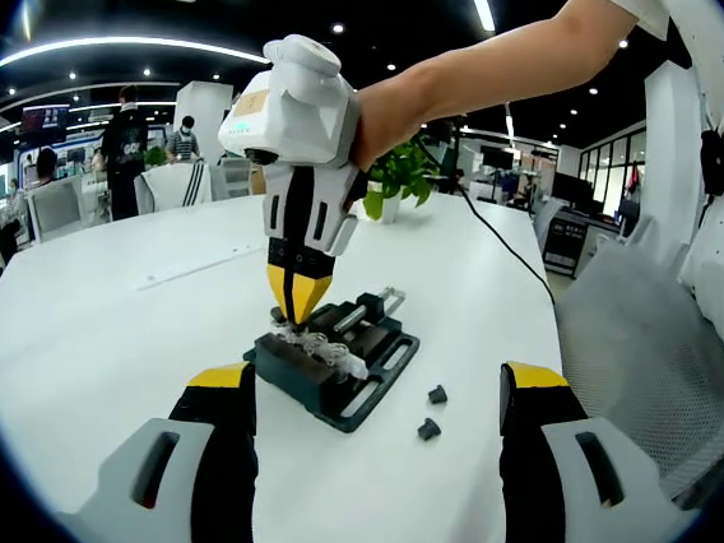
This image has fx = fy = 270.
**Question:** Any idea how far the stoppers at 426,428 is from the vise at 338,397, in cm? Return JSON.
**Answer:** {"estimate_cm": 8}

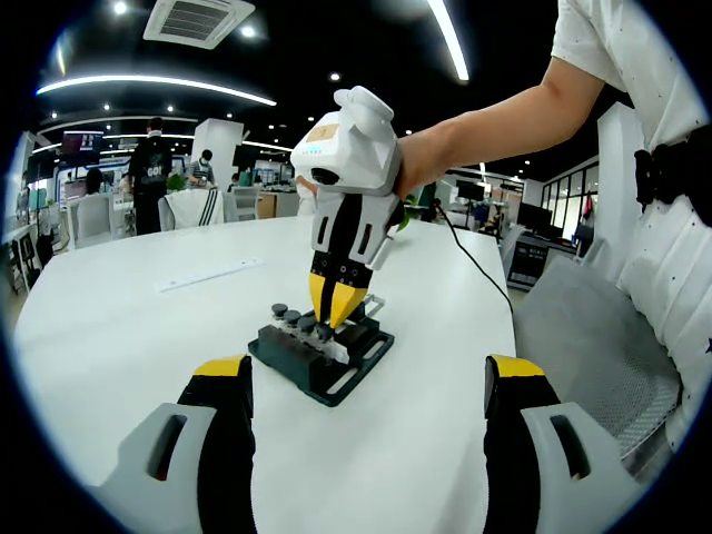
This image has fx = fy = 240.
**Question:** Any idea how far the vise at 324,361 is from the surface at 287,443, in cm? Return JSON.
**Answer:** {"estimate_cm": 9}

